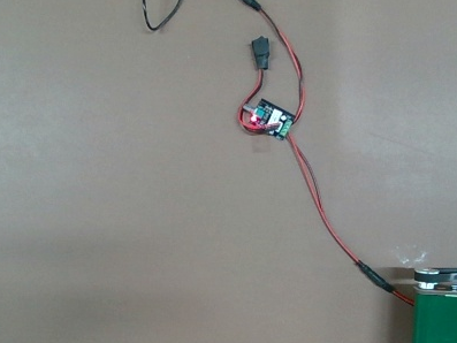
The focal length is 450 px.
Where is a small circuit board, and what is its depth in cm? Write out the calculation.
Location: (268, 115)
Edge pixels: (254, 110), (289, 128)
Size in the image = sqrt((289 - 254)^2 + (128 - 110)^2) = 39 px
Real size ≈ 4.9 cm
Depth = focal length * real size / size in the image = 450 * 4.9 / 39 = 56.5 cm
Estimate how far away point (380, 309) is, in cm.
59.3
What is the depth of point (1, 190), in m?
0.59
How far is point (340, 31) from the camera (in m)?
0.56
